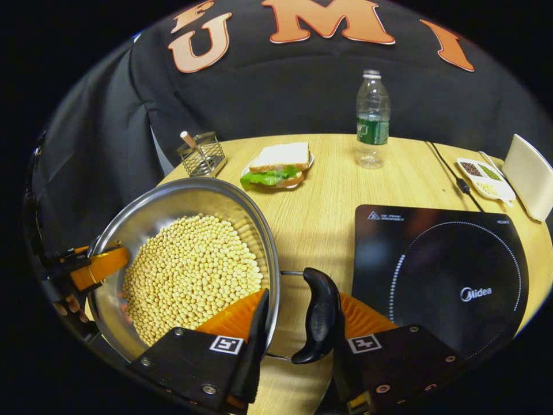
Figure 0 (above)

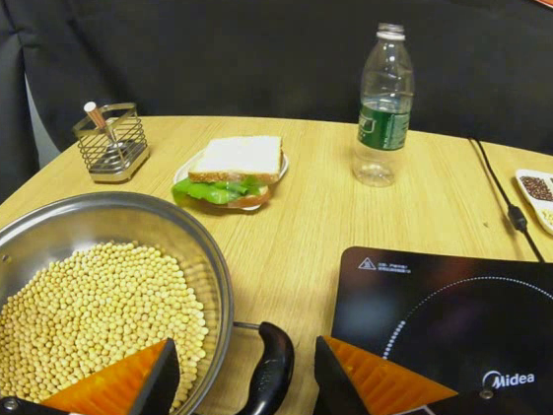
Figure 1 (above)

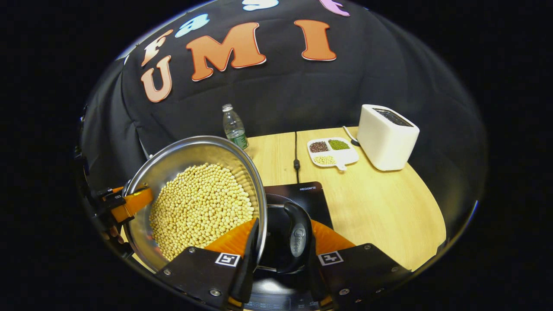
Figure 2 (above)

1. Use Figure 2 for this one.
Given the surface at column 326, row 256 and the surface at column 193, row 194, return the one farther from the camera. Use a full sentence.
Of the two, the surface at column 326, row 256 and the surface at column 193, row 194, the farther is the surface at column 193, row 194.
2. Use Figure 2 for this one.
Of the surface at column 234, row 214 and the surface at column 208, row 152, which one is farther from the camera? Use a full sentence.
Of the two, the surface at column 208, row 152 and the surface at column 234, row 214, the farther is the surface at column 208, row 152.
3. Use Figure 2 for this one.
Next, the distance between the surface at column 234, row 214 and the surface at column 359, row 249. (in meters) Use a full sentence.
The vector from the surface at column 234, row 214 to the surface at column 359, row 249 has a length of 0.152 m.
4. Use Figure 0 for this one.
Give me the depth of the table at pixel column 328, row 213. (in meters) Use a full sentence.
The table at pixel column 328, row 213 has a depth from the camera of 0.260 m.
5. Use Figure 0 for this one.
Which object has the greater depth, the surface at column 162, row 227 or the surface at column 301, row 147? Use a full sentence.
Out of the surface at column 162, row 227 and the surface at column 301, row 147, the one further from the camera is the surface at column 301, row 147.
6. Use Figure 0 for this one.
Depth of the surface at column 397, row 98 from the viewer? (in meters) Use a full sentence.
The estimated depth of the surface at column 397, row 98 from the camera is 0.395 m.
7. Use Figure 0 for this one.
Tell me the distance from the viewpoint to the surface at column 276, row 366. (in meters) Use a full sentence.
The photo places the surface at column 276, row 366 at a depth of 0.117 m.
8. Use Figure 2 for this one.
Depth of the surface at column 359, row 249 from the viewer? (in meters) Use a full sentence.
The depth at the surface at column 359, row 249 is 0.064 m.
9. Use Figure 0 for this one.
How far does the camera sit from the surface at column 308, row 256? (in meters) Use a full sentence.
From where the picture was taken, the surface at column 308, row 256 is about 0.210 m away.
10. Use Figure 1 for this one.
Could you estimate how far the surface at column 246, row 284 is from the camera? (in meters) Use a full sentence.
The z-distance from the camera to the surface at column 246, row 284 is 0.286 m.
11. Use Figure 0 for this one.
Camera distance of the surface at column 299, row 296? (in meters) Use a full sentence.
The photo places the surface at column 299, row 296 at a depth of 0.179 m.
